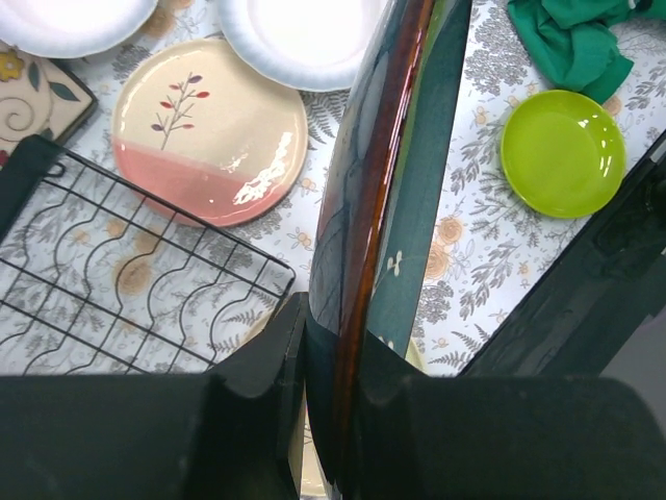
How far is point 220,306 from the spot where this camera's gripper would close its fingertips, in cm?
31.1

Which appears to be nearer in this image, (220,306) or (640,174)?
(220,306)

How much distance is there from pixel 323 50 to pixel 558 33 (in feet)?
0.902

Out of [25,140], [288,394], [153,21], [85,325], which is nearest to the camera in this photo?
[288,394]

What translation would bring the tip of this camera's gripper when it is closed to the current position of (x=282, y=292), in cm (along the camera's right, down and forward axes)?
(-4.4, 2.4, 29.4)

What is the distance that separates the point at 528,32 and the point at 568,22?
0.139ft

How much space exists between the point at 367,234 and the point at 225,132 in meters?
0.402

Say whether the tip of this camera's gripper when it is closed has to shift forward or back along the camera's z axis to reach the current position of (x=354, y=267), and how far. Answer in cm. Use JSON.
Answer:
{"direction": "back", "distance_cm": 6.2}

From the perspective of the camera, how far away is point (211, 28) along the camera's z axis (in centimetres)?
46.3

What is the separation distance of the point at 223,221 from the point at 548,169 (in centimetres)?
37.6

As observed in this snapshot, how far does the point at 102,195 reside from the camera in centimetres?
43.7

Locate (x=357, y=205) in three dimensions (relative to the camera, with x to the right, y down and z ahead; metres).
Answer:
(0.007, -0.010, 0.088)

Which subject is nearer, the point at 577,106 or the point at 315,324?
the point at 315,324

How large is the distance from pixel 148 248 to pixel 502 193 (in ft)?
1.321

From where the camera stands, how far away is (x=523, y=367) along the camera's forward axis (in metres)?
0.458

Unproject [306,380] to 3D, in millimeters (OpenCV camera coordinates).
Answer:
(-5, 32, 104)

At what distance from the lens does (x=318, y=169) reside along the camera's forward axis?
458mm

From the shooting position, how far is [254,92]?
45.2 cm

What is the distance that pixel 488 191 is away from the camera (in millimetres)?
472

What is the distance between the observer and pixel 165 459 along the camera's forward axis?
0.030 meters

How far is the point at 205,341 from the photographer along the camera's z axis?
434 millimetres

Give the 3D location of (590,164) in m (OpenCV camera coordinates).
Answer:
(0.311, -0.105, 0.472)

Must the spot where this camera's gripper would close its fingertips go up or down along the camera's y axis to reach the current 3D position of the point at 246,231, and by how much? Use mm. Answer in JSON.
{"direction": "up", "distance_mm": 42}

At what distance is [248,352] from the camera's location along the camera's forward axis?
90 mm

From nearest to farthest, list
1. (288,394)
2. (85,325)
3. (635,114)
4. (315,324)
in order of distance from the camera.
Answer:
(288,394) < (315,324) < (85,325) < (635,114)

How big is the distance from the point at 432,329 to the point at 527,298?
0.118 m

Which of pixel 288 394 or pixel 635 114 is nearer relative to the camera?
pixel 288 394
